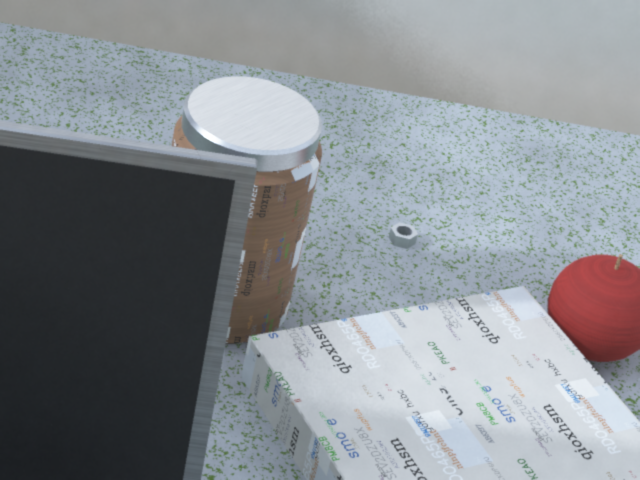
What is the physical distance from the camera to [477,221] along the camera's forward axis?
1192mm

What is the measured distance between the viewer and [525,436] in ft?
3.191

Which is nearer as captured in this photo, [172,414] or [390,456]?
[172,414]

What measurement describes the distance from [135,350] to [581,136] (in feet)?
1.813

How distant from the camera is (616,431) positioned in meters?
0.990

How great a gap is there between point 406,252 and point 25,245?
38.0 centimetres

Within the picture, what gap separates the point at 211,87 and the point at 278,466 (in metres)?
0.219

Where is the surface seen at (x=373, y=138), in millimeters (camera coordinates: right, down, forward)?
(38, -73, 1253)

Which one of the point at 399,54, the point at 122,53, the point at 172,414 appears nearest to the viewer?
the point at 172,414

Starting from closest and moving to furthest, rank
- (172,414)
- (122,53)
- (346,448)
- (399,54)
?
(172,414) → (346,448) → (122,53) → (399,54)

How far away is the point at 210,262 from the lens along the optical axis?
830 mm

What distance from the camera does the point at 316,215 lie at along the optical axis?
1164mm

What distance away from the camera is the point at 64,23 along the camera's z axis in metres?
1.379

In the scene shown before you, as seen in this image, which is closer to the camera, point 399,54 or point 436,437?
point 436,437

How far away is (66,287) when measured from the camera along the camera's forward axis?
0.835 meters

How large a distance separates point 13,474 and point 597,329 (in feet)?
1.212

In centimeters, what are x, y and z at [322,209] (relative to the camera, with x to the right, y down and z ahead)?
(0.2, -2.0, 117.1)

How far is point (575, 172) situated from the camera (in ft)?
4.151

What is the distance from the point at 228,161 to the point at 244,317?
23.3 cm

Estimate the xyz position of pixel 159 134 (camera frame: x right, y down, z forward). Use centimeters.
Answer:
(-11.1, -7.3, 120.8)

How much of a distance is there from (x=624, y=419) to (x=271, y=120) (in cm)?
26.4

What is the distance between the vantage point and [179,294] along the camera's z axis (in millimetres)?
838
